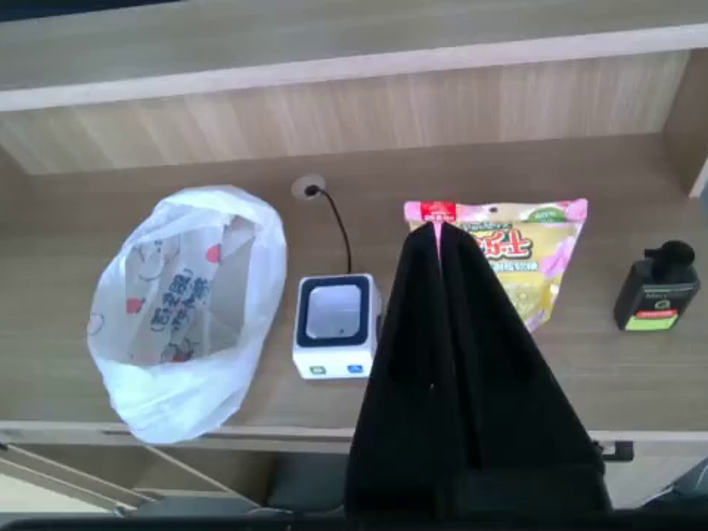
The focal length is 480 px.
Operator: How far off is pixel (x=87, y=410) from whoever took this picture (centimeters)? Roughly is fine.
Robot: About 61 centimeters.
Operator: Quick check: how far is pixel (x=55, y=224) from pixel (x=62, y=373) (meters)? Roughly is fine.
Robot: About 0.29 meters.
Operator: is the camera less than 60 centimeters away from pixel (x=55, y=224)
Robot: No.
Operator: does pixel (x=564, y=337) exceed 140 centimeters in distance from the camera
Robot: No.
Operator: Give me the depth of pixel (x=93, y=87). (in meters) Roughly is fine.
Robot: About 0.58 meters.
